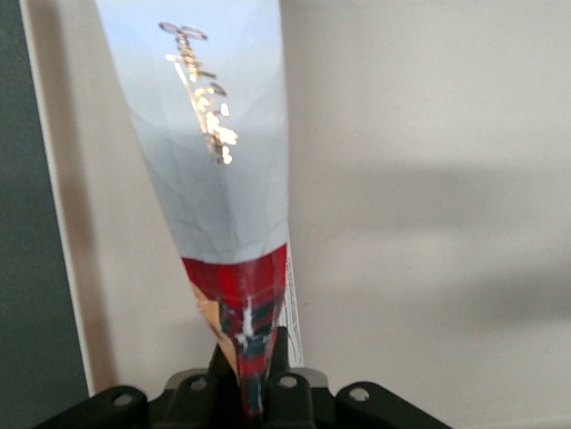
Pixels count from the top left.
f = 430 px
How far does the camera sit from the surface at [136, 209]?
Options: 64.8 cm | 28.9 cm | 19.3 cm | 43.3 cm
19.3 cm
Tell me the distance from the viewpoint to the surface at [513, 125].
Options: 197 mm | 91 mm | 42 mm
197 mm
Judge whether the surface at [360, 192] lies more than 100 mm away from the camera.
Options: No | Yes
Yes
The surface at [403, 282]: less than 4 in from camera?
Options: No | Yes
No
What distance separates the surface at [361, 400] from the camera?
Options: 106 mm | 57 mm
106 mm
